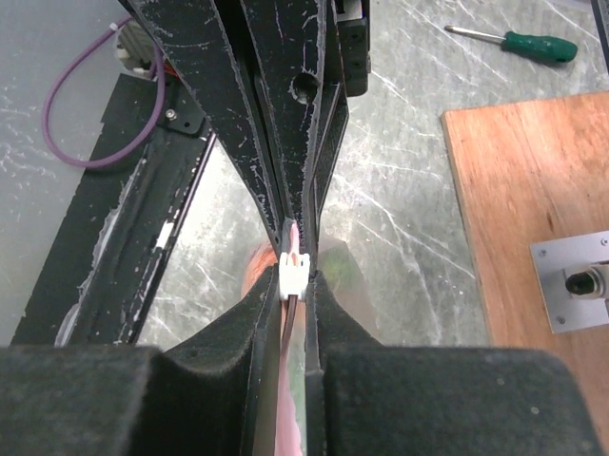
> Is point column 134, row 189 nearer to the camera than point column 222, row 50, or the other way round?
a: point column 222, row 50 b: point column 134, row 189
a
> Can you tell how far point column 142, row 142 is from the camera?
a: 71 cm b: 32 cm c: 21 cm d: 47 cm
d
> Any idea how far point column 142, row 142 is from point column 371, row 186?
a: 59 cm b: 27 cm c: 18 cm d: 40 cm
b
> Give the 3D distance separating point column 463, row 178 and point column 166, row 313.
a: 73 cm b: 37 cm
b
> Estimate how far from the lens point column 108, row 123 is.
a: 24 cm b: 48 cm c: 6 cm d: 12 cm
b
